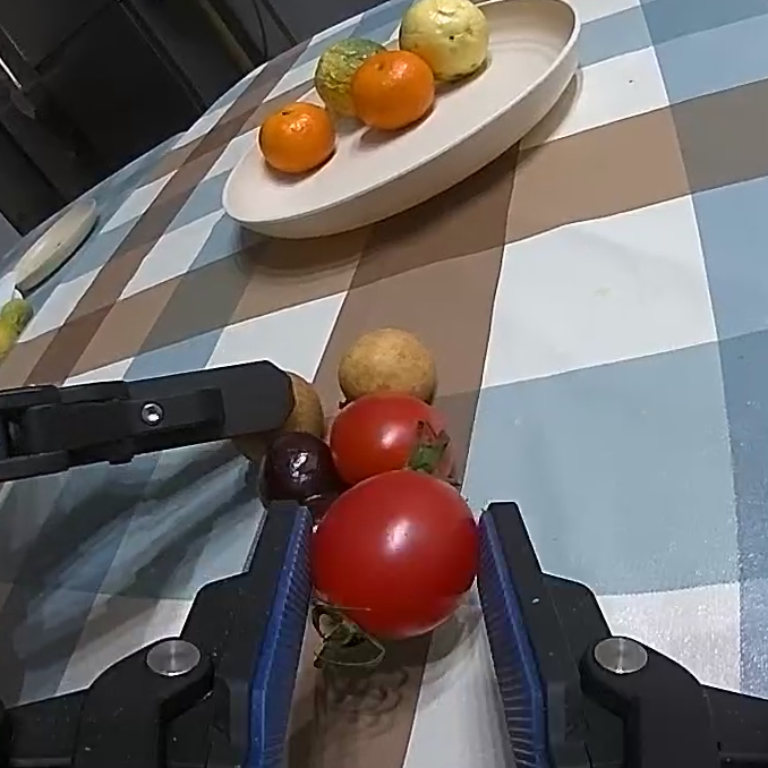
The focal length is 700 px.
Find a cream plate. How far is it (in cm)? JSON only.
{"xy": [381, 188], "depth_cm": 27.0}
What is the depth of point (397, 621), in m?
0.12
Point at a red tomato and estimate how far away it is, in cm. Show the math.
Pixel: (393, 556)
Edge pixels: (347, 616), (449, 484)
Apparent size = √((449 − 347)² + (616 − 484)²) = 167 px
True size ≈ 3.0 cm
Distance = focal length × true size / apparent size = 700 × 3.0 / 167 = 12.6 cm
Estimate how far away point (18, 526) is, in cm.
29.3
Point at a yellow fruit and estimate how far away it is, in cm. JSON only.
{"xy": [444, 25], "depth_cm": 34.3}
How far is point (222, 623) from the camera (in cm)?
8.4
